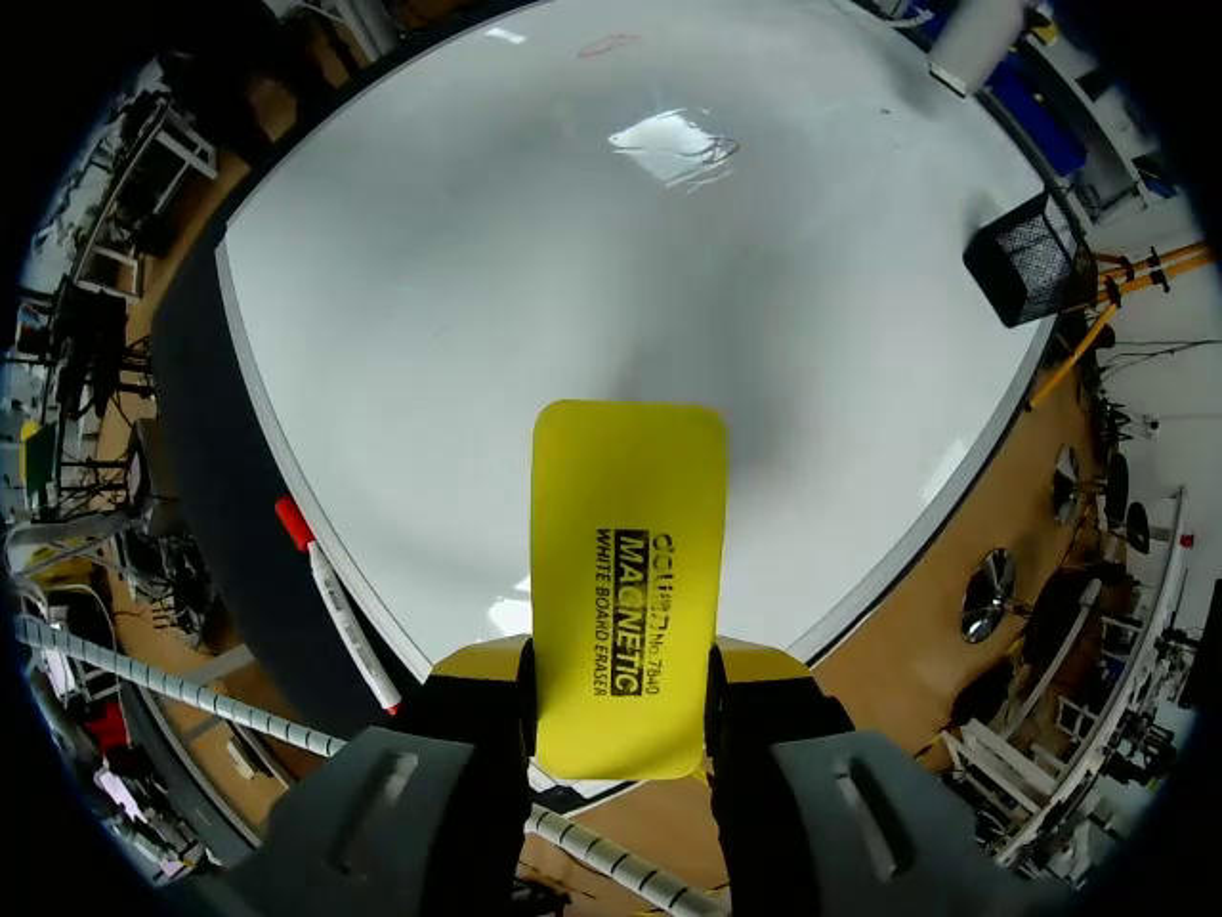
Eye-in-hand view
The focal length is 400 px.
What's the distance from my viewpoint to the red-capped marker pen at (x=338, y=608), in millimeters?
193 millimeters

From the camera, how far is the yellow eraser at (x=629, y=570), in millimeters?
91 millimeters

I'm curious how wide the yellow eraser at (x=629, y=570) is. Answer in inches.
1.8 inches

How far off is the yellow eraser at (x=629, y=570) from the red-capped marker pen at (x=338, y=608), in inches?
8.4 inches

